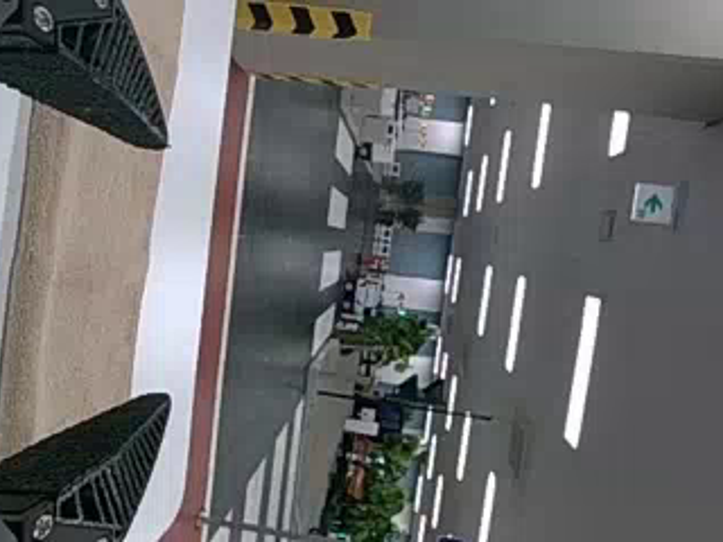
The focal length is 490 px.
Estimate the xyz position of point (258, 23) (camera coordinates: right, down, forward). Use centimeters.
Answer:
(-46.3, -111.4, 219.2)

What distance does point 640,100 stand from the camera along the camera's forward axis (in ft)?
8.346

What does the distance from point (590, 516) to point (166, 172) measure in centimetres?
411.1

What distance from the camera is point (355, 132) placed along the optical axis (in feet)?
27.426

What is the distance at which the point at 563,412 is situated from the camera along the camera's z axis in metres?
4.450

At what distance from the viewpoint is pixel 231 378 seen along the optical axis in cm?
348.5

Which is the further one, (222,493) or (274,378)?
(274,378)

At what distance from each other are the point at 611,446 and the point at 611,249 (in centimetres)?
149.3

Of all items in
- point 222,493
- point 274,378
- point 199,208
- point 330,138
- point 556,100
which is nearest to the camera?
point 199,208

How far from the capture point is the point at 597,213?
4.266m

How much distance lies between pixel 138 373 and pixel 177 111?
0.288 metres

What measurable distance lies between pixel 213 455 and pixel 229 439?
1.024 ft

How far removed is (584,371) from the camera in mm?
4081

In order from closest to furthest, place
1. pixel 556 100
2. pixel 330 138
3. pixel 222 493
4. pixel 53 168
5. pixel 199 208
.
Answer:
1. pixel 53 168
2. pixel 199 208
3. pixel 556 100
4. pixel 222 493
5. pixel 330 138

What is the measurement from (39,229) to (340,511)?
11.035 meters

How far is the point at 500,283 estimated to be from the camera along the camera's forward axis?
7953mm

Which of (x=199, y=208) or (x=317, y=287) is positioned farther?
(x=317, y=287)

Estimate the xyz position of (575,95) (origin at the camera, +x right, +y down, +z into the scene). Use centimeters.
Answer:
(115.1, -94.5, 262.6)

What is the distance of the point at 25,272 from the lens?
1.195 feet

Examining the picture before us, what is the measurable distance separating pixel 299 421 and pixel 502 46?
5624 millimetres

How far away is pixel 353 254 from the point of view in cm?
1118.2

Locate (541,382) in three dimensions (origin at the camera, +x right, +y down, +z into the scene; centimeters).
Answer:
(190.5, 118.7, 519.6)
